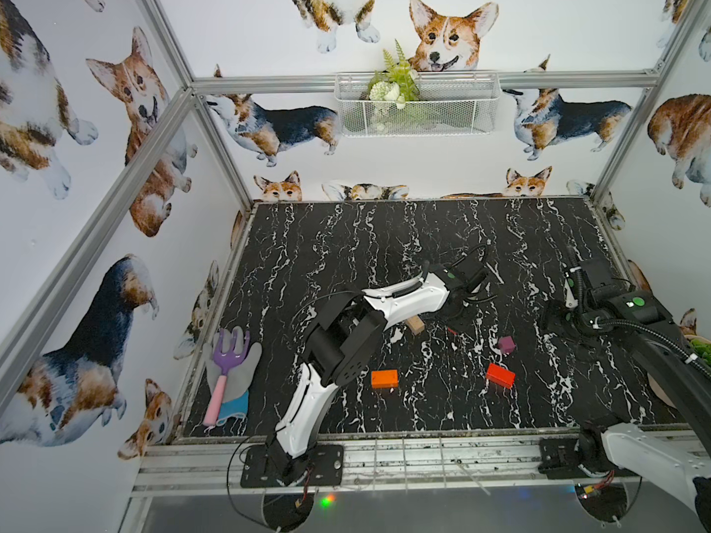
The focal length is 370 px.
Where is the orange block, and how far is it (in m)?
(381, 379), 0.851 m
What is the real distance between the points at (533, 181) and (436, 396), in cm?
76.6
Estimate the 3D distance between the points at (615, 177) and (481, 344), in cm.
71.3
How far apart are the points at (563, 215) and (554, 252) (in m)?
0.162
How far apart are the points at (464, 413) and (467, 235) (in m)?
0.517
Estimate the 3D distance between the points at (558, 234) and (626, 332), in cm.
65.9
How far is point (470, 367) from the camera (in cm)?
88.6
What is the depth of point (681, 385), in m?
0.465
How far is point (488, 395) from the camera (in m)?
0.842
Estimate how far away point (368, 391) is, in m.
0.850
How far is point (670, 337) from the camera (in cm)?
49.9
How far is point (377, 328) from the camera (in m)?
0.519
